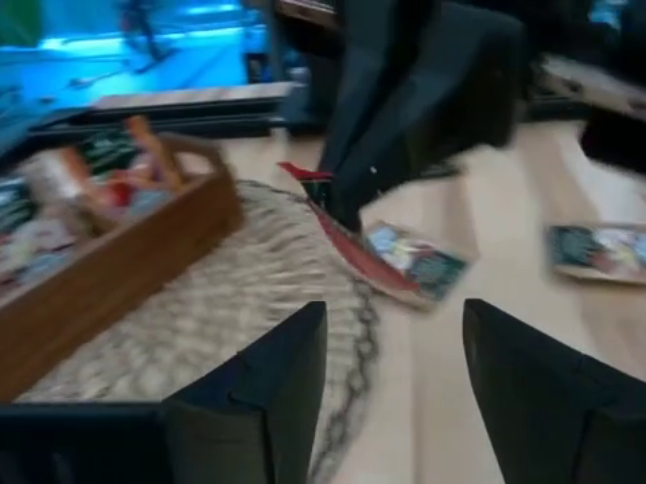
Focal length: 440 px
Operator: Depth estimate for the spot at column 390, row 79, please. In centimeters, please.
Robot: approx. 15.0 centimeters
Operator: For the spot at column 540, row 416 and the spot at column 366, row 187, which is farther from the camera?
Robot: the spot at column 366, row 187
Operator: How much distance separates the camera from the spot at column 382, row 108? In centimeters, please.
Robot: approx. 14.1 centimeters
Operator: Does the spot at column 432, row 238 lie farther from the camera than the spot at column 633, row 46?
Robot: yes
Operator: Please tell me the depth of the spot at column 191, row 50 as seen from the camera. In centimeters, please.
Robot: approx. 404.3 centimeters
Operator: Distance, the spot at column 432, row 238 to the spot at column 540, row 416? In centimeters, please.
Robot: approx. 24.1 centimeters
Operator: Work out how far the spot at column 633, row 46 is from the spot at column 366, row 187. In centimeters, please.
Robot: approx. 9.2 centimeters
